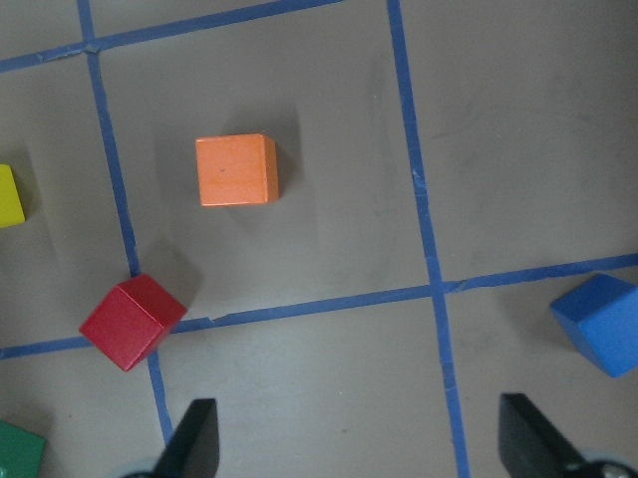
Would a small rightward step of the gripper, as seen by the wrist camera, shrink its side-to-side gap to the blue block at column 596, row 314?
A. yes
B. no
A
From the camera's view, the space between the blue block at column 596, row 314 and the red block at column 138, row 313 lies on which side of the blue block at column 596, row 314, left or right?
A. right
B. left
B
Measuring in pixels up from the bottom edge of the photo, is the green block at column 21, row 447 at a greater height than the red block at column 138, row 313?
A. no
B. yes
A
If the yellow block at column 12, row 214 were stacked directly on top of the red block at column 138, row 313, which way would the yellow block at column 12, row 214 have to shift sideways in the image: left or right?
A. right
B. left
A
In standard image coordinates, where y grows downward, which of the red block at column 138, row 313 or the green block at column 21, row 447 has the smaller y value?
A. the red block
B. the green block
A
